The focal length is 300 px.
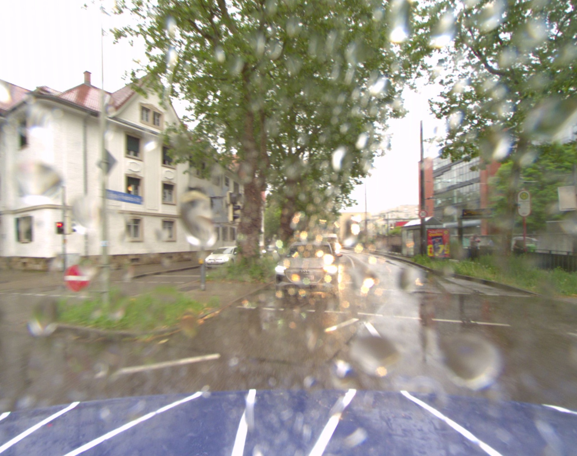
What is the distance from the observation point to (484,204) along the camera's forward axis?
4742 cm

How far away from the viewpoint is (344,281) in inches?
509

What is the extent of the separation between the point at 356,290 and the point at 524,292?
16.3ft

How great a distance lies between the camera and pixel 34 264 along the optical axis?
15.6 m

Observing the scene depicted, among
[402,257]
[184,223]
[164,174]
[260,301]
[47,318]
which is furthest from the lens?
[402,257]

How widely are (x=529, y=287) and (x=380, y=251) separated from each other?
26406 millimetres

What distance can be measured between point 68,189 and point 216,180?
15.7 metres

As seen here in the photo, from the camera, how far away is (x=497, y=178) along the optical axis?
137 ft

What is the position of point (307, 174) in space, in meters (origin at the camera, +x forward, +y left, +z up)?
(30.38, -1.60, 5.35)

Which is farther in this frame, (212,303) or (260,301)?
(260,301)

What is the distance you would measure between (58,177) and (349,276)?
17270 millimetres

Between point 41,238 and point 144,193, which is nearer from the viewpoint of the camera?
point 41,238

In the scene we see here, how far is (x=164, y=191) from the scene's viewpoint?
26.2 m

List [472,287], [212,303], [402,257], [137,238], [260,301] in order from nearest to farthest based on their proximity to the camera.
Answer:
[212,303] → [260,301] → [472,287] → [137,238] → [402,257]

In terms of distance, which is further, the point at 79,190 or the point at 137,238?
the point at 137,238

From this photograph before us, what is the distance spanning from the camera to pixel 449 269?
1490cm

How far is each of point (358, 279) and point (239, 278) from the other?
5.49 meters

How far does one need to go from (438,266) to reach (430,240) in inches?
148

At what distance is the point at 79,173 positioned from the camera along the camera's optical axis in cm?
1695

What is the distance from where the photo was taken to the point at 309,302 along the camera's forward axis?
8.45 meters

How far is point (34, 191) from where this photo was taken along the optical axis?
52.0ft

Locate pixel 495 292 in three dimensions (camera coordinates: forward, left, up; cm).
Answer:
(1081, -683, -220)

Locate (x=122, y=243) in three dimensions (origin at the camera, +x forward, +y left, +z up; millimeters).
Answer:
(18928, 11481, -1037)
